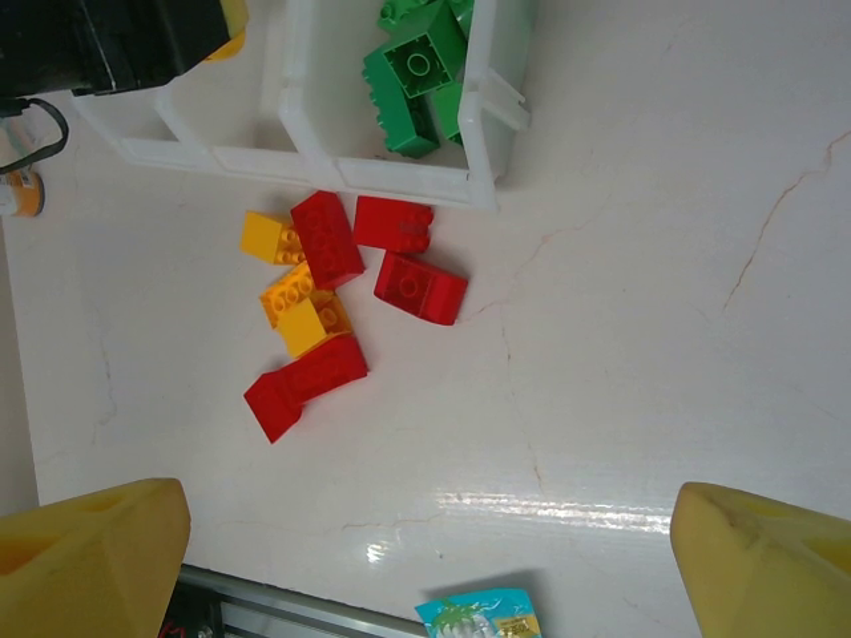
(1) Is the x-value of the red sloped lego at <321, 219> larger than that of the snack packet at <495, 612> in the image?
Solution: no
(2) A person faces the camera. To push the snack packet at <495, 612> toward the red sloped lego at <321, 219>, which way should they slide it, their left or right?
Solution: right
(3) In a y-up frame laid over the photo, is the y component of the offset vector from the red sloped lego at <321, 219> toward the snack packet at <495, 612> positive or negative?
Solution: negative
